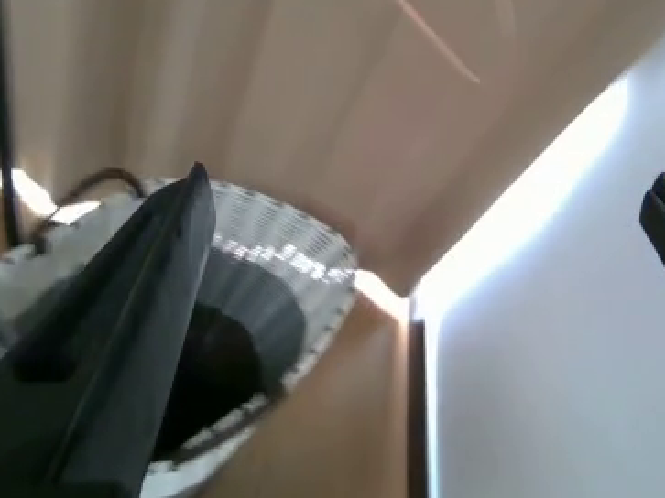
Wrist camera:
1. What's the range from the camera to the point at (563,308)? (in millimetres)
881 mm.
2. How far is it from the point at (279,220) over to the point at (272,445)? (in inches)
17.3 in.
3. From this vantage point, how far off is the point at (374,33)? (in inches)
35.5 in.
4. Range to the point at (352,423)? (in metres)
1.181 m.
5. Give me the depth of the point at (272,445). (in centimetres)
111.1 cm.
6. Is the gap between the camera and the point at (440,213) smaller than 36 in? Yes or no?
No.
